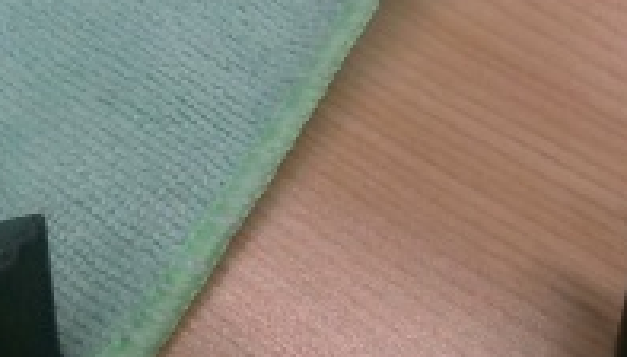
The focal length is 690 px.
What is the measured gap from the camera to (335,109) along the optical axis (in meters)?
0.121

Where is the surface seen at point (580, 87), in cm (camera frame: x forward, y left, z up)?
(12.5, -4.7, 1.6)

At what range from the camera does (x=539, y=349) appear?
0.102 m

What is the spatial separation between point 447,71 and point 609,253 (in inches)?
1.62

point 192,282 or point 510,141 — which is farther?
point 510,141

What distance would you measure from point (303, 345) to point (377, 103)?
45 millimetres

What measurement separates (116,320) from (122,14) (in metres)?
0.054

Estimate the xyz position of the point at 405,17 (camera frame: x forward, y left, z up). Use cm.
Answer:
(13.2, -1.7, 3.0)

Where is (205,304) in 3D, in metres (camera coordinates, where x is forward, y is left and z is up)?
(0.100, 0.016, -0.018)

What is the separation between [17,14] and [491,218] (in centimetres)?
8.6

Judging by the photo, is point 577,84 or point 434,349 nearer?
point 434,349

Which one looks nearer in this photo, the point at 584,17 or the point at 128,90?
the point at 128,90

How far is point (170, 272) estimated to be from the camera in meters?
0.093

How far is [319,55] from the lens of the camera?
0.407 ft

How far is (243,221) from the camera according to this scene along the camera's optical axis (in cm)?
10.4

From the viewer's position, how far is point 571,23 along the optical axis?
0.133 m

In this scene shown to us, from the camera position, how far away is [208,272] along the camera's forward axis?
0.330 feet

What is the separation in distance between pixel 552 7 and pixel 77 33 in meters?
0.087

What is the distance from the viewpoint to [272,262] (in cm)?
10.7

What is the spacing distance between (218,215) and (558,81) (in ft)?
0.219

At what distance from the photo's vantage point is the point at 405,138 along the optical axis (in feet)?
0.390
